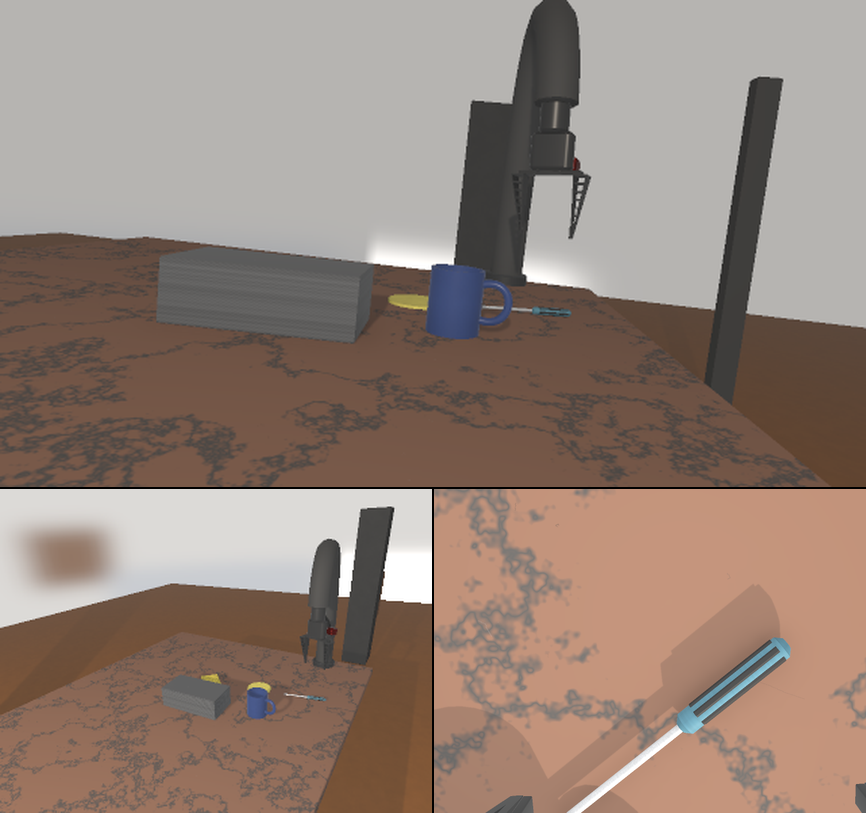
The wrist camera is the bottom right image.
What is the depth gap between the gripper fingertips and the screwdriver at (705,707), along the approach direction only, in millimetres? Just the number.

107

